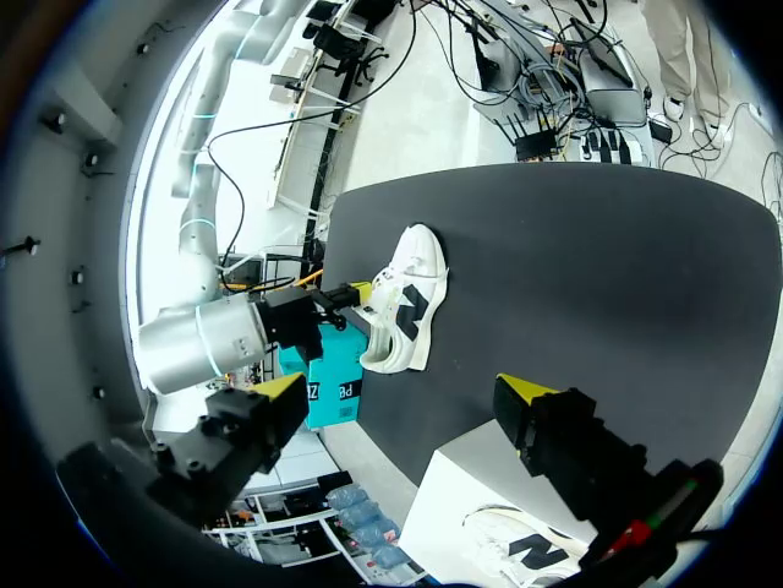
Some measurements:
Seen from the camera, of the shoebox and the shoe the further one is the shoe.
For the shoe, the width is 12.3 cm.
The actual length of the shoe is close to 28.5 cm.
